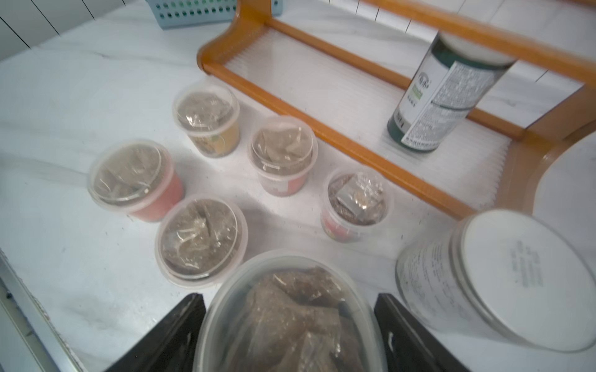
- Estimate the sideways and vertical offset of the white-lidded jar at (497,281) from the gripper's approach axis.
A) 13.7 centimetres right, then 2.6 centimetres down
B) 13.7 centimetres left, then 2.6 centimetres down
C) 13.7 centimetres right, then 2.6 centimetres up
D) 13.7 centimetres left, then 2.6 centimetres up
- A
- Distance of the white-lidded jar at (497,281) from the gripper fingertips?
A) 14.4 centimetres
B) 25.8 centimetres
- A
